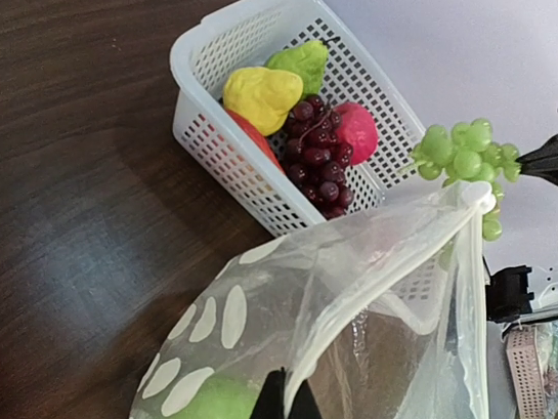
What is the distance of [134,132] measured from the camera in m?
0.285

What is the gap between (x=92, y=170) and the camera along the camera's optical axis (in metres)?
0.251

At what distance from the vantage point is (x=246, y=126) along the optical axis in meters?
0.305

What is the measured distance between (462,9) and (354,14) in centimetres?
22.2

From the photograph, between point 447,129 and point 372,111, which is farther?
point 447,129

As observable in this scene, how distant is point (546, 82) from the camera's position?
0.477m

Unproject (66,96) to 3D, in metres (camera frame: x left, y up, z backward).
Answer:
(0.185, 0.097, -0.249)

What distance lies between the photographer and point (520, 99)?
0.524 meters

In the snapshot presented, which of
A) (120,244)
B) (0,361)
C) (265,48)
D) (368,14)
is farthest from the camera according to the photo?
(368,14)

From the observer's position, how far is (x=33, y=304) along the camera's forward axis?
0.639 ft

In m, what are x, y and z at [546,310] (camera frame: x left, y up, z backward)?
(-0.655, -0.250, -0.645)

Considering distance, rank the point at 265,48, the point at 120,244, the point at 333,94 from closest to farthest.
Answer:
the point at 120,244, the point at 265,48, the point at 333,94

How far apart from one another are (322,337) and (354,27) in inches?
27.91

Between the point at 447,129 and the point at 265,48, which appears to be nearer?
the point at 265,48

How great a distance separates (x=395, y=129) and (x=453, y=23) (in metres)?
0.314

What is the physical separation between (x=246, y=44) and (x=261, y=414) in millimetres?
344

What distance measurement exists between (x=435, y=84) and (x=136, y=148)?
0.582 metres

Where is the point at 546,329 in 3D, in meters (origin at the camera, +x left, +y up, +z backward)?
(-0.695, -0.313, -0.674)

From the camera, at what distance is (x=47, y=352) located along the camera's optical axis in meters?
0.191

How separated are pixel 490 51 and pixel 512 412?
889 millimetres

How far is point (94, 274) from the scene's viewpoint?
231 mm

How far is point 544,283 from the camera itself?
1.422 feet

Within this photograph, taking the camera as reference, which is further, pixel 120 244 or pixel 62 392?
pixel 120 244
